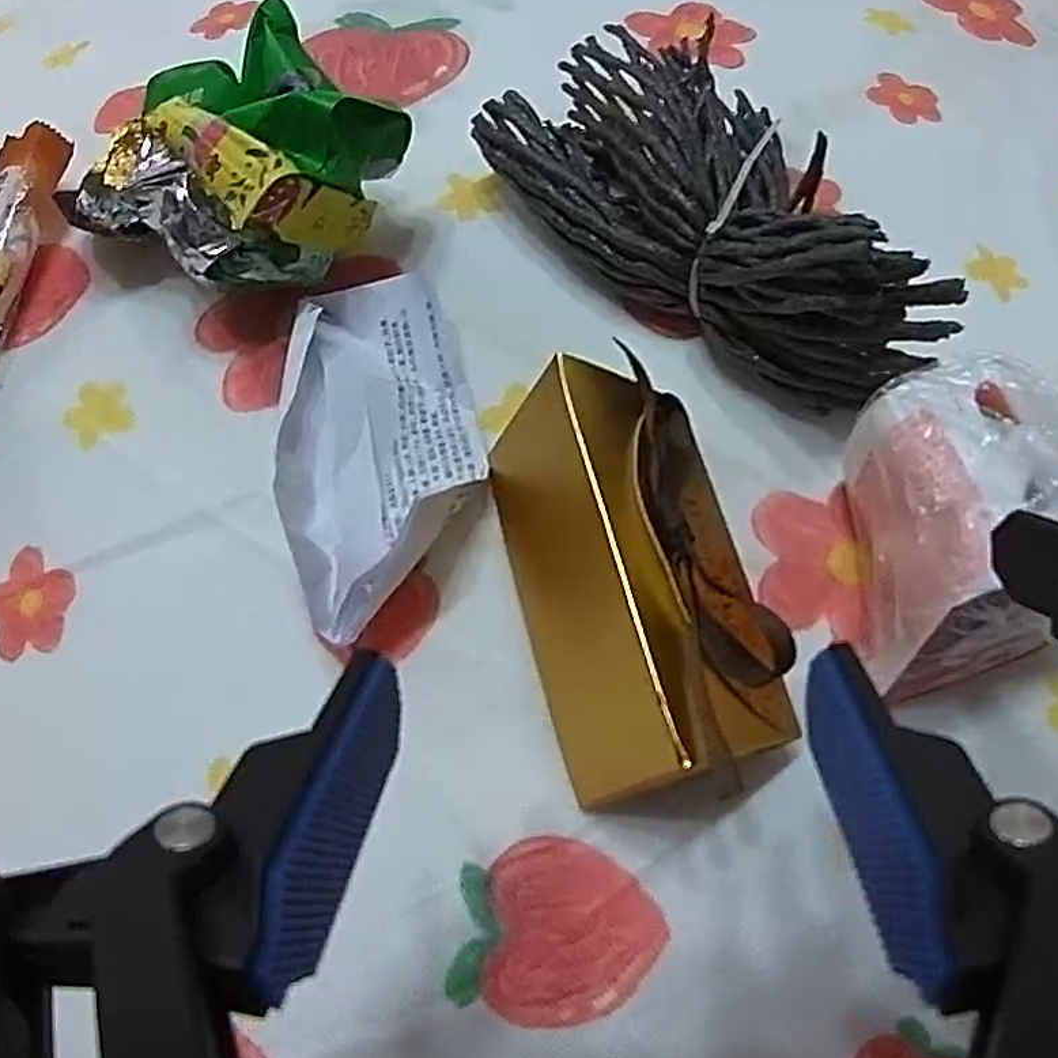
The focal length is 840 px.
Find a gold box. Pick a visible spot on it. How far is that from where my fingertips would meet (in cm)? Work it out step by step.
Where the fingertips would meet: pixel (600, 675), depth ≈ 13.1 cm
Gold box: pixel (645, 588), depth ≈ 16.6 cm
Ahead = object depth - fingertip depth = 16.6 - 13.1 = 3.5 cm
Right of the fingertips ≈ 0.9 cm
Down from the fingertips ≈ -0.9 cm
Total distance = √(ahead² + right² + down²) = √(3.5² + 0.9² + (-0.9)²) = 3.7 cm
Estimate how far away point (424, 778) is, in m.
0.19
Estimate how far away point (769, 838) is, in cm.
18.5
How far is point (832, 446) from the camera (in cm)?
23.7
